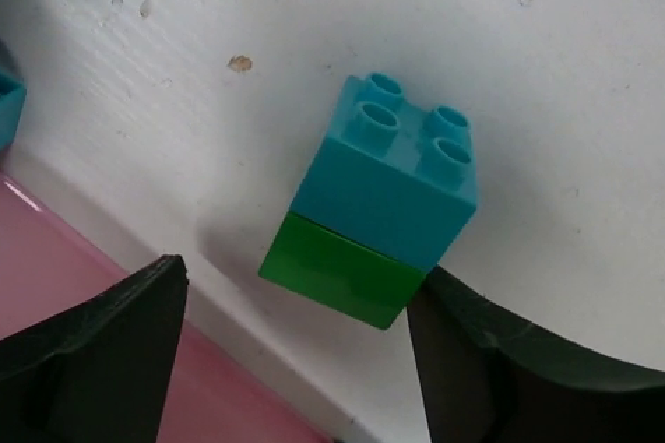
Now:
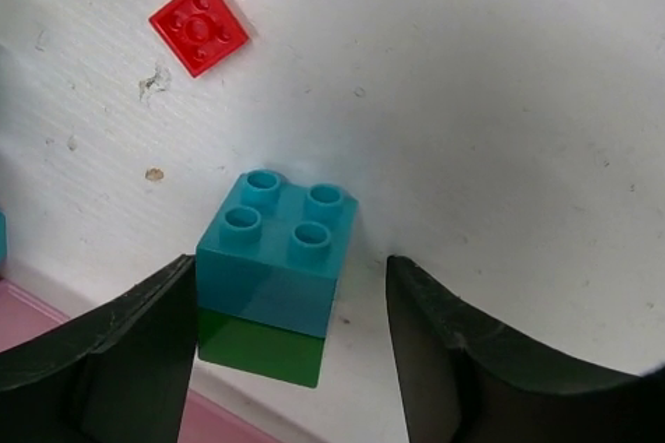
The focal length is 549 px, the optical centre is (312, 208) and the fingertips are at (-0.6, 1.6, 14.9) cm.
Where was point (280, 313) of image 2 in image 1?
[387, 233]
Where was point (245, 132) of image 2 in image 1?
[371, 26]
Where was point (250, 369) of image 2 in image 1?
[315, 296]
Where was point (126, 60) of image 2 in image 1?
out of view
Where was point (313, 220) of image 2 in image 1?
[448, 138]
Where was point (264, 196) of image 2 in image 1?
[390, 101]
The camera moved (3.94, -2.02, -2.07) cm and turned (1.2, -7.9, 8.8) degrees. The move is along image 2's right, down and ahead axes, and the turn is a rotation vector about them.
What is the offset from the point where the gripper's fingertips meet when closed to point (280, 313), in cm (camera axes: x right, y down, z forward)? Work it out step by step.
In image 1: (387, 233)
Lens distortion: small
Without the rotation = (387, 233) rotated by (-1.2, 7.9, -8.8) degrees = (470, 227)
Parallax in x = 470 - 280 = 190 px
Pixels from centre = 470 - 312 = 158 px
Depth = (focal length · move right - pixels from centre · move ahead) / parallax = (549 · 3.94 - 158 · (-2.07)) / 190 = (2163.06 - (-327.06)) / 190 = 2490.12 / 190 = 13.1 cm
Right of the camera = (x - centre x) · depth / focal length = (280 - 312) · 13.1 / 549 = -0.8 cm
Down from the camera = (y - centre y) · depth / focal length = (313 - 208) · 13.1 / 549 = 2.5 cm
From the fingertips = (right, down, depth) - fingertips = (-0.8, 2.5, 13.1) - (-0.6, 1.6, 14.9) = (-0.2, 0.9, -1.8) cm
Between the fingers? yes
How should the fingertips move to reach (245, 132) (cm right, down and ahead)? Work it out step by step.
In image 1: (371, 26)
Lens distortion: small
Without the rotation = (371, 26) rotated by (-1.2, 7.9, -8.8) degrees = (420, 22)
Parallax in x = 420 - 245 = 175 px
Pixels from centre = 420 - 312 = 108 px
Depth = (focal length · move right - pixels from centre · move ahead) / parallax = (549 · 3.94 - 108 · (-2.07)) / 175 = (2163.06 - (-223.56)) / 175 = 2386.62 / 175 = 13.6 cm
Right of the camera = (x - centre x) · depth / focal length = (245 - 312) · 13.6 / 549 = -1.7 cm
Down from the camera = (y - centre y) · depth / focal length = (132 - 208) · 13.6 / 549 = -1.9 cm
From the fingertips = (right, down, depth) - fingertips = (-1.7, -1.9, 13.6) - (-0.6, 1.6, 14.9) = (-1.1, -3.5, -1.3) cm
Between the fingers? no
